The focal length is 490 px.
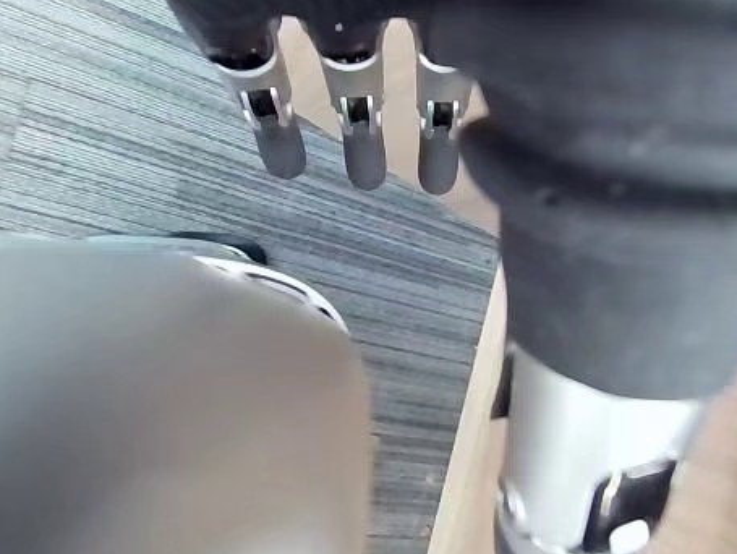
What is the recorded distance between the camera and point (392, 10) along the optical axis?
65mm

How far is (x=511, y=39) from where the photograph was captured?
0.04 meters

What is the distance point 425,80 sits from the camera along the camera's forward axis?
0.13 m

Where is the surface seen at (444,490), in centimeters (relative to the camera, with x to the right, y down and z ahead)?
(11.1, 30.5, 70.2)

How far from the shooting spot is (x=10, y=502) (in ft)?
0.32

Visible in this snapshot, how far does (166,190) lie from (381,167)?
44.3 cm

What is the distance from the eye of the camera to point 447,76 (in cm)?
12.7

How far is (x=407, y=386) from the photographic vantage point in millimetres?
681

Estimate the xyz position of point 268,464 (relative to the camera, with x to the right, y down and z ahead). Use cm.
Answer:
(-2.2, 4.2, 11.6)

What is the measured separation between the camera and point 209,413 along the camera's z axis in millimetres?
118

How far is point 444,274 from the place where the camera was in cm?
68.4

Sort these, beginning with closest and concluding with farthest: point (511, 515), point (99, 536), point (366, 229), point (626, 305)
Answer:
point (626, 305)
point (511, 515)
point (99, 536)
point (366, 229)

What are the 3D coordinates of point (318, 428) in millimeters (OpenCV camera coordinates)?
(-12, 39, 129)

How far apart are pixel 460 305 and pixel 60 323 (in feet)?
2.01

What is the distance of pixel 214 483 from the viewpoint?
0.11m

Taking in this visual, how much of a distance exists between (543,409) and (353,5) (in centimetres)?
5.9

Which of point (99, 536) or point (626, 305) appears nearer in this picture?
point (626, 305)

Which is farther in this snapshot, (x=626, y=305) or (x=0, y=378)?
(x=0, y=378)

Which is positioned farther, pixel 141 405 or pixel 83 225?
pixel 83 225

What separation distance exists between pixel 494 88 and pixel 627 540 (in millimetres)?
68

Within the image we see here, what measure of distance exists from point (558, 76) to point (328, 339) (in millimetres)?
119

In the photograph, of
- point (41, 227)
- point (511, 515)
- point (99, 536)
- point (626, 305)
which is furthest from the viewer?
point (41, 227)

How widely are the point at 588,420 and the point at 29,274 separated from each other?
126 millimetres
